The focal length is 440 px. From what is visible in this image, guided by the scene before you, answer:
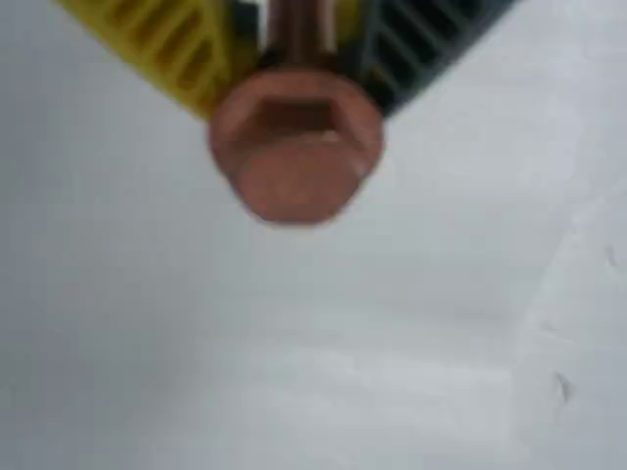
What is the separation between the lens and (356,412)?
209mm

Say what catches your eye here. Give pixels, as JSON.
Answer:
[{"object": "bolt", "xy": [294, 162]}]

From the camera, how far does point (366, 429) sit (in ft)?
0.680
